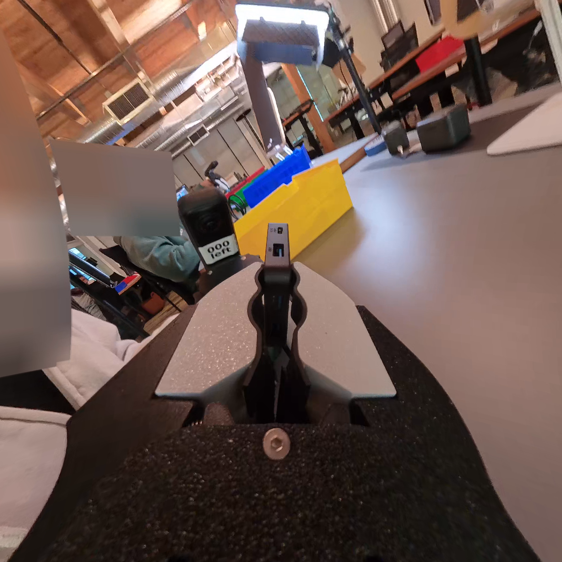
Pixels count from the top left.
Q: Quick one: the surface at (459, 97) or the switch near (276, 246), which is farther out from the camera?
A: the surface at (459, 97)
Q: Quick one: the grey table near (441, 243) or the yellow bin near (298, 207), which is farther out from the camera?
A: the yellow bin
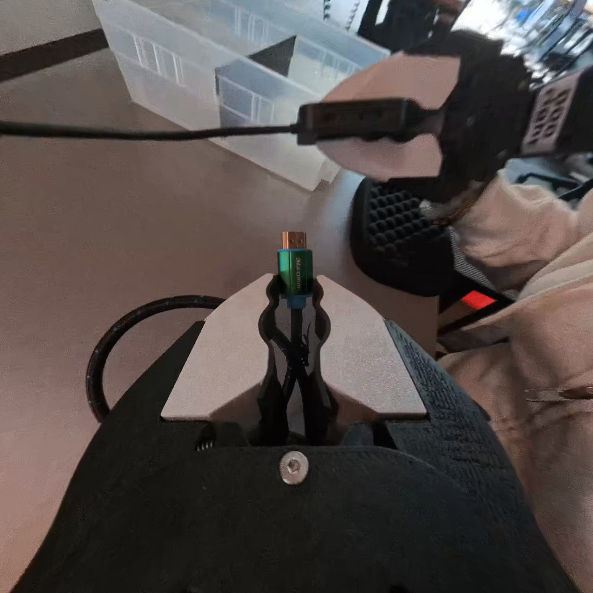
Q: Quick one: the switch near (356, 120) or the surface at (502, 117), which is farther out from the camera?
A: the surface at (502, 117)
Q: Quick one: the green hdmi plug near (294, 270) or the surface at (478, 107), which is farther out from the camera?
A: the surface at (478, 107)
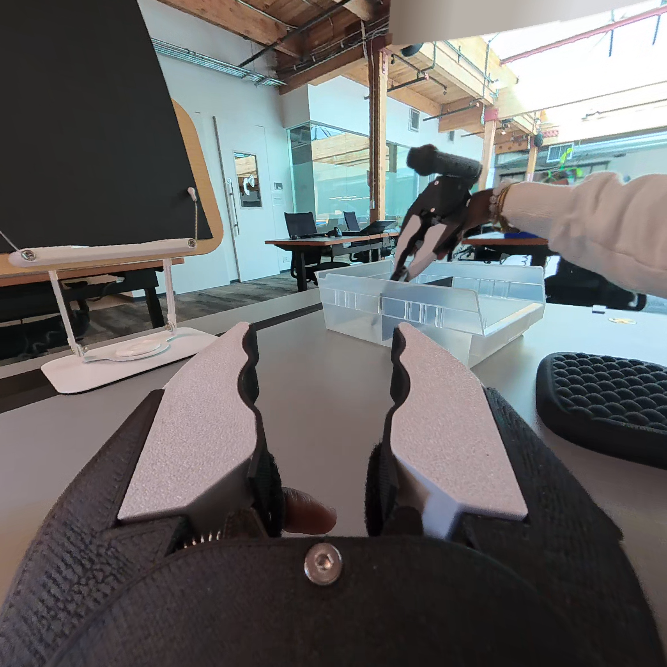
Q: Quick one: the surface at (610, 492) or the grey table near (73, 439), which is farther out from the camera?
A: the grey table near (73, 439)
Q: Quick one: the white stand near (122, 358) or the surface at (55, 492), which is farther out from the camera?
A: the white stand near (122, 358)
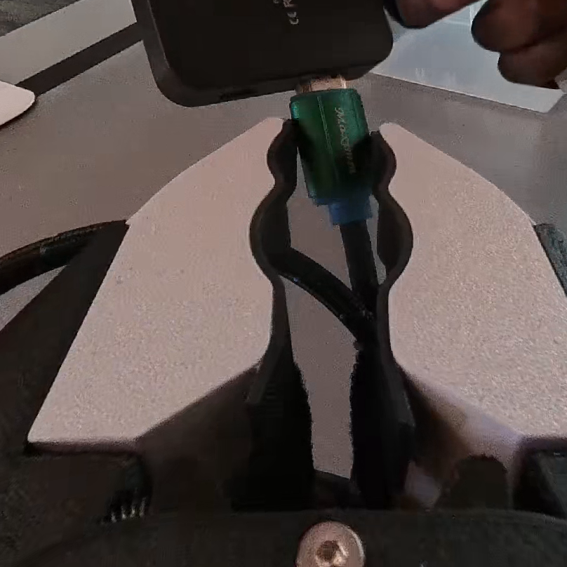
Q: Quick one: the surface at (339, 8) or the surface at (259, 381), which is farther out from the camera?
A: the surface at (339, 8)
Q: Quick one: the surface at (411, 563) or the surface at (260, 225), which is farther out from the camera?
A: the surface at (260, 225)
